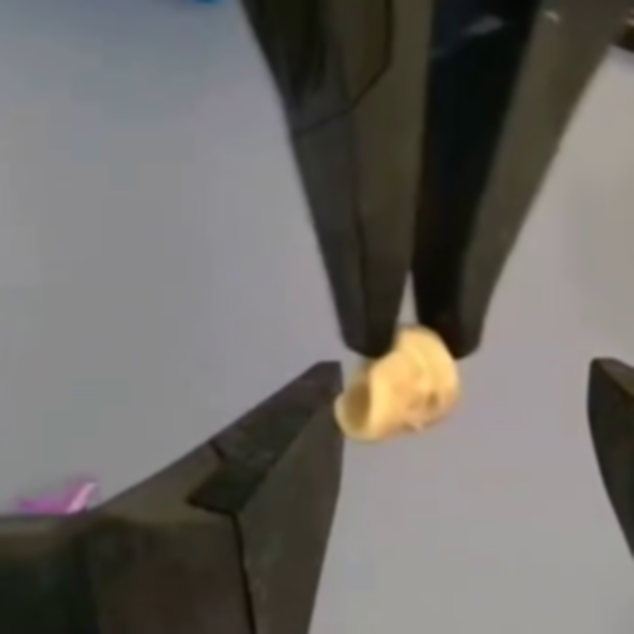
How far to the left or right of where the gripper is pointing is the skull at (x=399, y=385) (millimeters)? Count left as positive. 12
